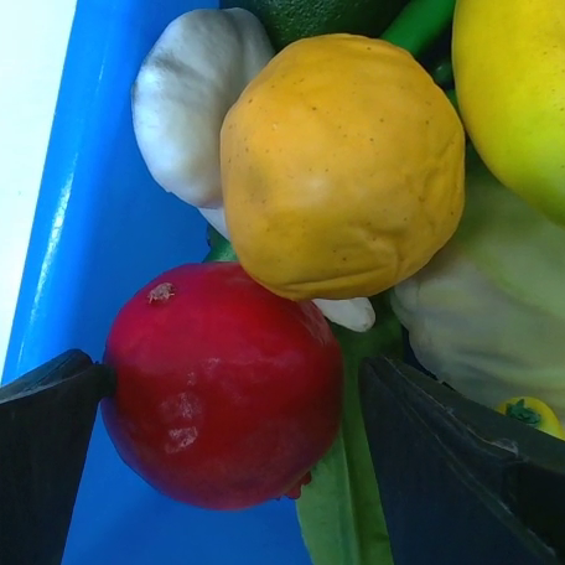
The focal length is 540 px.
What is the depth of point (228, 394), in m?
0.13
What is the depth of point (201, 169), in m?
0.14
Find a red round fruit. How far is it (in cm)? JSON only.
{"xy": [223, 353], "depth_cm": 12.7}
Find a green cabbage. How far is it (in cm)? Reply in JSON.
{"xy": [534, 321], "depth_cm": 13.5}
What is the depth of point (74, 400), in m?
0.12
